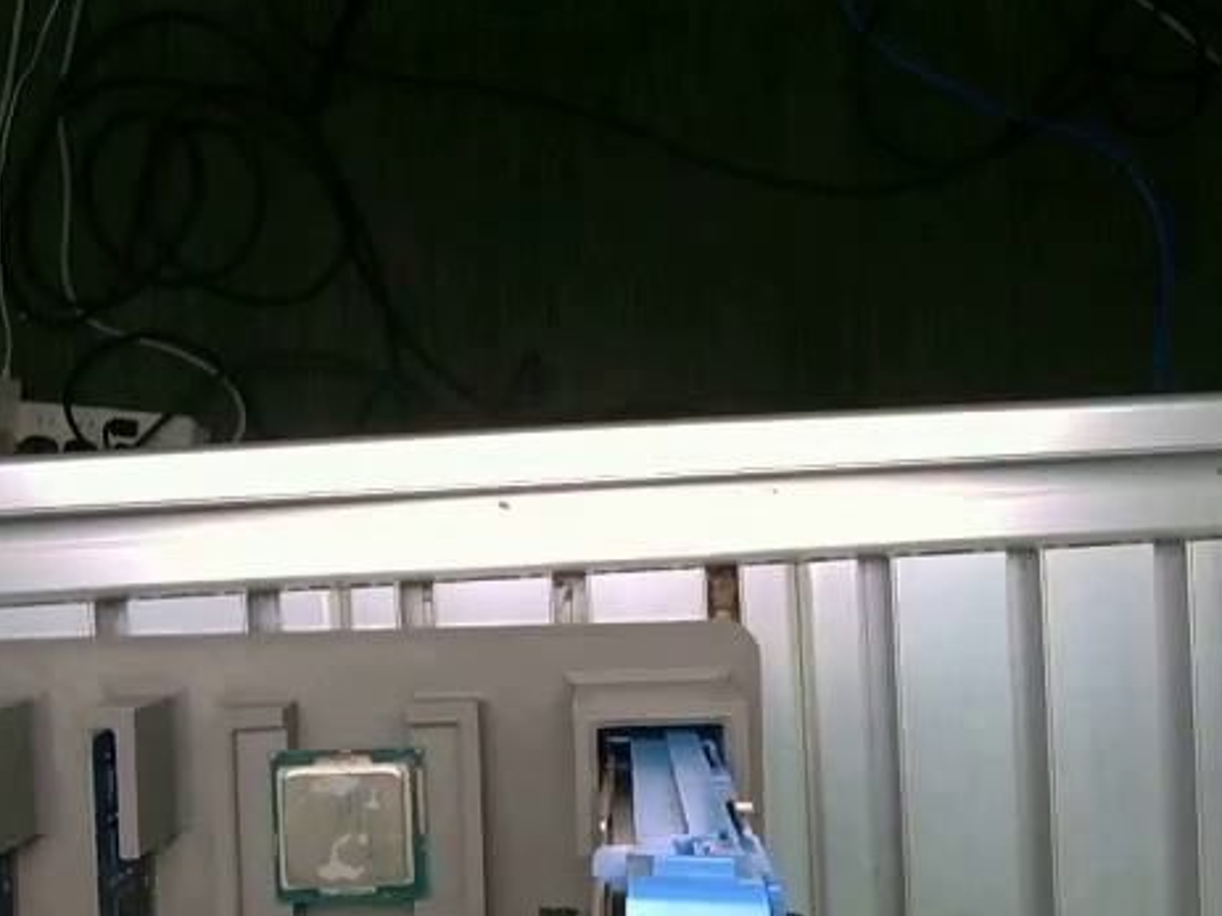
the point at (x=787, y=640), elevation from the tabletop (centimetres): 0.0
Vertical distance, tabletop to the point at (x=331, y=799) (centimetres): 2.0
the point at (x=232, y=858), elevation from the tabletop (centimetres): 1.6
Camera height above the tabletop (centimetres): 27.4
